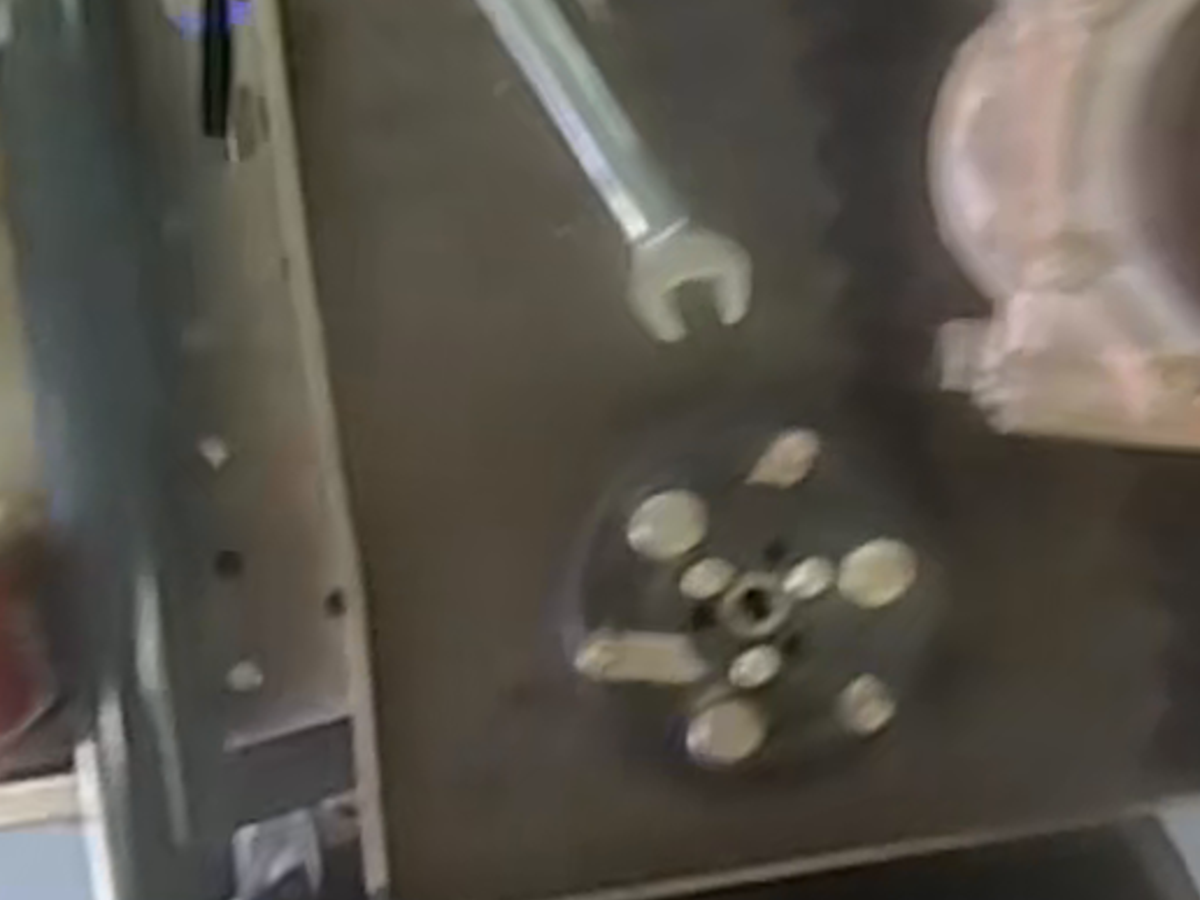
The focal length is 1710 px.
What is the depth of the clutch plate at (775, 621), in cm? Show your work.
Opposite edges: (569, 597), (941, 597)
Actual size ≈ 11.0 cm
Size in the image = 941 − 569 = 372 px
Distance from the camera = focal length × actual size ÷ size in the image = 1710 × 11.0 ÷ 372 = 50.6 cm
